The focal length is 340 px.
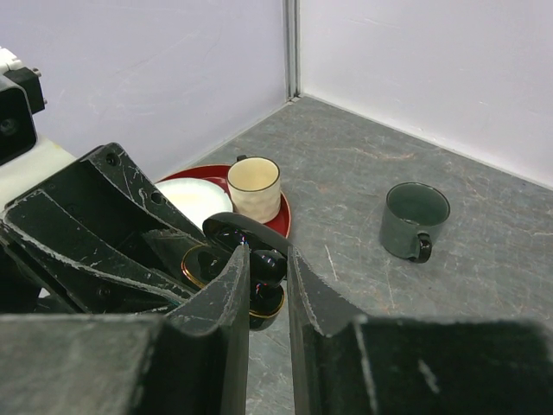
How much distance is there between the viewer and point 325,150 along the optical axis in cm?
73.6

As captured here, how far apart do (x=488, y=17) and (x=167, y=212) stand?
0.654 metres

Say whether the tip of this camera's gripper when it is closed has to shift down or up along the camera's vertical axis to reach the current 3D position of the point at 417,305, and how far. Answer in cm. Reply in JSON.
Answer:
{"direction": "down", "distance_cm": 11.7}

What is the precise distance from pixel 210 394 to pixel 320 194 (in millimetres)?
599

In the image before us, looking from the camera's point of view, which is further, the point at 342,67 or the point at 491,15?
the point at 342,67

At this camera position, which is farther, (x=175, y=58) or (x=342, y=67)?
(x=342, y=67)

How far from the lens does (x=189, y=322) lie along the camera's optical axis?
0.073 metres

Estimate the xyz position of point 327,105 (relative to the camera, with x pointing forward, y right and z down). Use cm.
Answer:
(86.9, 13.4, -26.3)

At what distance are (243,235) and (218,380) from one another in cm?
10.9

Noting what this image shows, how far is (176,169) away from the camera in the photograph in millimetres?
801

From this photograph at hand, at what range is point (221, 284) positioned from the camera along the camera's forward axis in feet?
0.329

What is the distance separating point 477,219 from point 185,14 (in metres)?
0.650

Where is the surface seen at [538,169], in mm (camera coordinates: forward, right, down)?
(639, 505, -75)

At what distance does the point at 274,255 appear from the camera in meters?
0.150

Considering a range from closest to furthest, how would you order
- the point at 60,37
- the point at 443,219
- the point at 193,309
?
1. the point at 193,309
2. the point at 443,219
3. the point at 60,37

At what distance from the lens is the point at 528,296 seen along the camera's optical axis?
474mm

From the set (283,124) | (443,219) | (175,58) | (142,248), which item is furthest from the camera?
(283,124)

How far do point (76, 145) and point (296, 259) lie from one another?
61.7cm

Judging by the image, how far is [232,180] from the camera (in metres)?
0.556

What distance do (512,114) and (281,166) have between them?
1.465 ft

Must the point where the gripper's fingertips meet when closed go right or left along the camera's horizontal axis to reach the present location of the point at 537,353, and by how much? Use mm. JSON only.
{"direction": "right", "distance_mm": 27}

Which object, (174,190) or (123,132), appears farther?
(123,132)

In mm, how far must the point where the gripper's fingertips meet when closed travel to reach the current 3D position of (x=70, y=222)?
100

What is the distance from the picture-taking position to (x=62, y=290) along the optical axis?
17.8cm

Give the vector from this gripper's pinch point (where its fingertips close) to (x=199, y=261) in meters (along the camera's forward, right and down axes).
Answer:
(0.021, -0.036, 0.006)

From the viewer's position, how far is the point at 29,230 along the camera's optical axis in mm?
151

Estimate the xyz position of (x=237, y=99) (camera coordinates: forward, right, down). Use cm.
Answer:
(83.9, -9.4, -26.9)
